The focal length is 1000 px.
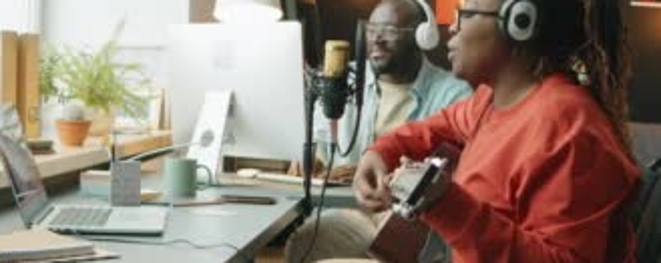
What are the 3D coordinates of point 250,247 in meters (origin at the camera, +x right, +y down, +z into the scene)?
(-0.14, 0.21, 1.78)

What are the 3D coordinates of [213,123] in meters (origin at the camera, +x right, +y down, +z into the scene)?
(-0.30, -0.02, 2.60)

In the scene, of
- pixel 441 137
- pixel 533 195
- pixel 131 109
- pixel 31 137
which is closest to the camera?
pixel 533 195

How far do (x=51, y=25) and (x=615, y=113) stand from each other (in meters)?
2.69

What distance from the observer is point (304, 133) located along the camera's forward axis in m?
2.59

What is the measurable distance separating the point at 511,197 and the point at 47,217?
89cm

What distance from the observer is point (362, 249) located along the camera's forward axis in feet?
9.18

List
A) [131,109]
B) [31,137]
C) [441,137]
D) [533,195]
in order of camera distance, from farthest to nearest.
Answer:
[131,109]
[31,137]
[441,137]
[533,195]

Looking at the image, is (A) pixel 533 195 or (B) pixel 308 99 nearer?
(A) pixel 533 195

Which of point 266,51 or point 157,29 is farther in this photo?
point 157,29

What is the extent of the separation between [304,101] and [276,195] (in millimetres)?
258

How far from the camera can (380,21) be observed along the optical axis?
132 inches

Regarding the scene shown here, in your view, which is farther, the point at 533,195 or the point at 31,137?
the point at 31,137

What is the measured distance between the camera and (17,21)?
3.74 meters

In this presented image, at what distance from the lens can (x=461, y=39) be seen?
189 cm

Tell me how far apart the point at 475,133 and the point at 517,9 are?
1.13ft

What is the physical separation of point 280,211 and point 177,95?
0.63 metres

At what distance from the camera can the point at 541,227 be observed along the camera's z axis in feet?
5.16

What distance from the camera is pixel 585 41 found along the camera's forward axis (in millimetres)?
1828

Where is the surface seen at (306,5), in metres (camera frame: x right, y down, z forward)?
(-0.12, -0.64, 5.01)

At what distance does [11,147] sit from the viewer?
1.94 m

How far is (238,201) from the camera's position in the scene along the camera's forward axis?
92.2 inches

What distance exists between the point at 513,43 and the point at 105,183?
1.12m
